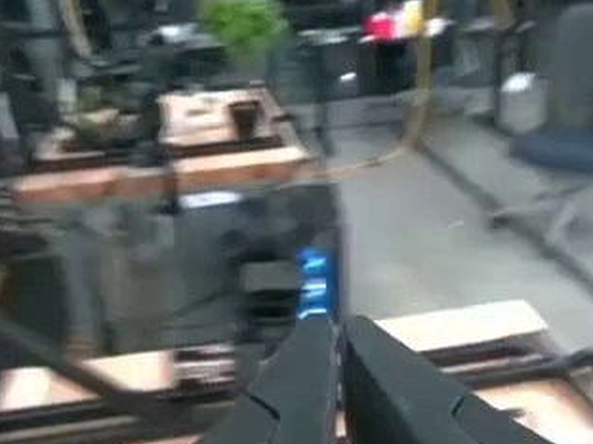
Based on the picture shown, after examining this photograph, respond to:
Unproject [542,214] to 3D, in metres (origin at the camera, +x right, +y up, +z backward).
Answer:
(1.316, 0.040, -3.336)

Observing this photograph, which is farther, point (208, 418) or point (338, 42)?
point (338, 42)

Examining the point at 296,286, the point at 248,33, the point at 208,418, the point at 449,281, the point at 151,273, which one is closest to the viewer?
the point at 296,286

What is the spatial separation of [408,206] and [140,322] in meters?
1.957

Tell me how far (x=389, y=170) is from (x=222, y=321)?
2.347 meters

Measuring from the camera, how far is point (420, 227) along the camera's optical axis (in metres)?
3.293

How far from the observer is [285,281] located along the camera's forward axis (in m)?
0.545

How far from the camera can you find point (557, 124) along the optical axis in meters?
3.207

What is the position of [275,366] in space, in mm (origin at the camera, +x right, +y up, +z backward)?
(-3, -19, -82)

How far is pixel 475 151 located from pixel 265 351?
4109 mm

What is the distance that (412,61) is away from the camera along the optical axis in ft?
15.243

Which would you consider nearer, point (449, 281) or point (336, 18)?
point (449, 281)

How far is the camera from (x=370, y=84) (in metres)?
4.700

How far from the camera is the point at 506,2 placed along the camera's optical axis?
14.501 ft

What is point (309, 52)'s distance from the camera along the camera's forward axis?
4.602 m

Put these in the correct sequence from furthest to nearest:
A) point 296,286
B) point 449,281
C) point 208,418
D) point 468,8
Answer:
point 468,8, point 449,281, point 208,418, point 296,286

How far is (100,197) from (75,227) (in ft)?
0.421

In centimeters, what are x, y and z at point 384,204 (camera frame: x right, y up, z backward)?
(50.4, 9.8, -359.7)

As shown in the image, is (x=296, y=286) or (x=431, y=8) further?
(x=431, y=8)

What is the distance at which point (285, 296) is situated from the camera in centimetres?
54.5

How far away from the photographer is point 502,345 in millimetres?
847

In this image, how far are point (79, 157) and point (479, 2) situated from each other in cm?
353.9

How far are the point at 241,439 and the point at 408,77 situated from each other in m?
4.829
